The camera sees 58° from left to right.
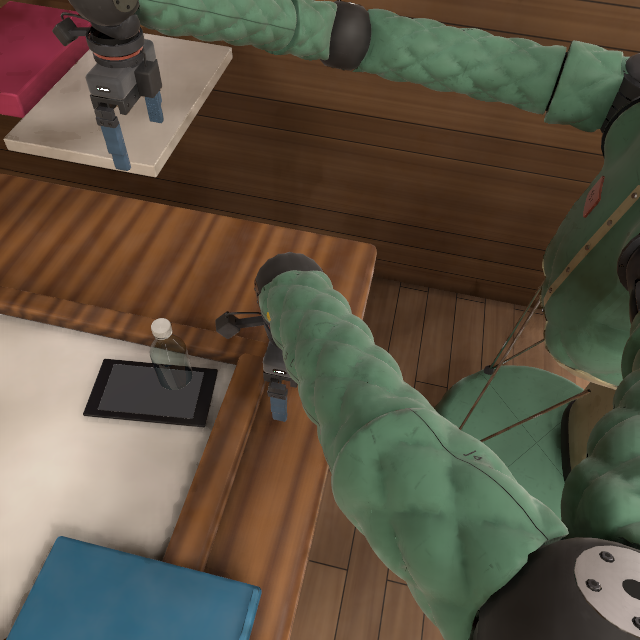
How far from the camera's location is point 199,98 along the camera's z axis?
130.1 centimetres

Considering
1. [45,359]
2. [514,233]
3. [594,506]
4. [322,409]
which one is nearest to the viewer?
[594,506]

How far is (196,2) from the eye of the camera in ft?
2.43

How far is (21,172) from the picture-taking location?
204.0 cm

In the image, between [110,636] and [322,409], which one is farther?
[110,636]

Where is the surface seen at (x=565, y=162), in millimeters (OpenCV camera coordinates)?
(662, -425, 1539)

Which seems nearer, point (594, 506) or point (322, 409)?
point (594, 506)

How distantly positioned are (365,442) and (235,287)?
0.68 metres

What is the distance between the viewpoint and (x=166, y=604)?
653mm

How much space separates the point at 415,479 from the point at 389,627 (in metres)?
1.23

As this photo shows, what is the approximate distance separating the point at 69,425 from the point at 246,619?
0.38m

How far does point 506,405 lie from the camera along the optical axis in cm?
149.8

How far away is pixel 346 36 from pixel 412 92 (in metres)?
0.53

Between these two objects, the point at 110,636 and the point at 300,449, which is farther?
the point at 300,449

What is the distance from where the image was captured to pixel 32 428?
81.7 cm

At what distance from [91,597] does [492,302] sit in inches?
64.81

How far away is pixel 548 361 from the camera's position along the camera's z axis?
73.14 inches

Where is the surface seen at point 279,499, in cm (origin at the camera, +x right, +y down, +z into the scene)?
(-5.5, 24.5, 78.0)

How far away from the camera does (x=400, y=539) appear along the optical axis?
32.0 cm

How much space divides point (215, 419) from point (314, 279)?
0.34 metres

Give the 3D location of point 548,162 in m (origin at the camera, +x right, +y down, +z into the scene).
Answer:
(0.621, -0.428, 1.550)

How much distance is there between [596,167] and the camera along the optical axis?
1530 millimetres

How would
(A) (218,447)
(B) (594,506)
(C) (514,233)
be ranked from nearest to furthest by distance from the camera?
(B) (594,506)
(A) (218,447)
(C) (514,233)
